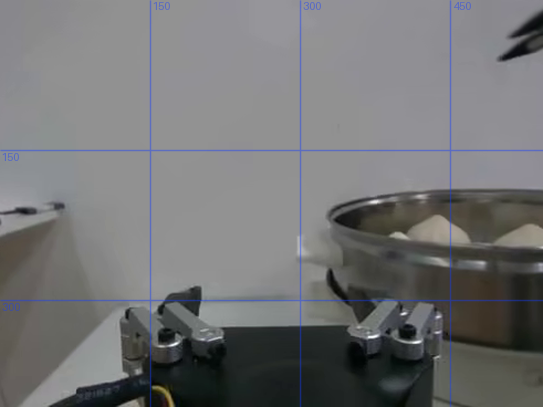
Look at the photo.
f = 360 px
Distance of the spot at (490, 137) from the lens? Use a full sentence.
The depth of the spot at (490, 137) is 667 millimeters.
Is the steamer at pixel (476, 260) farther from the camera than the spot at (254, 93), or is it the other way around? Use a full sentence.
When the steamer at pixel (476, 260) and the spot at (254, 93) are compared by camera distance, the farther is the spot at (254, 93).
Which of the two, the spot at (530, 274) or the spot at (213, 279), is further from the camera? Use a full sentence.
Between the spot at (530, 274) and the spot at (213, 279), the more distant from the lens is the spot at (213, 279).
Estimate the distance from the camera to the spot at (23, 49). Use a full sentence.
From the lens, the spot at (23, 49) is about 660 millimeters away.
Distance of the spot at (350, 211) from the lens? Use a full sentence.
Measured from the camera, the spot at (350, 211) is 465 millimeters away.
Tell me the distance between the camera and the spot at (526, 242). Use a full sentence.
The z-distance from the camera to the spot at (526, 242) is 363 millimeters.
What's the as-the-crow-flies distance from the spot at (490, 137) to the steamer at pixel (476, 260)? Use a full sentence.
The distance from the spot at (490, 137) to the steamer at pixel (476, 260) is 508 millimeters.
